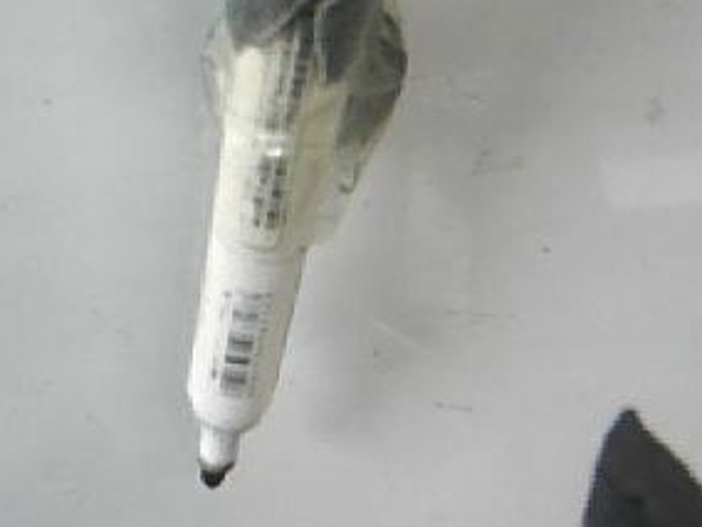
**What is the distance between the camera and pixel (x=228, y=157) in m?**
0.165 m

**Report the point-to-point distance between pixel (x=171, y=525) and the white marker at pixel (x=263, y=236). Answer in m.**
0.102 m

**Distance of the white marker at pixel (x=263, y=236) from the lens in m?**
0.172 m

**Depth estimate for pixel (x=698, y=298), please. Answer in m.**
0.222 m

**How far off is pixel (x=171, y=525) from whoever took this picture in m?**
0.252 m

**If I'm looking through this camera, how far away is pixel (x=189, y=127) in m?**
0.189 m

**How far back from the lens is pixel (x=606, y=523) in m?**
0.113 m

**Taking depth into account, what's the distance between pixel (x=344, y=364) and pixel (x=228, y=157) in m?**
0.071 m

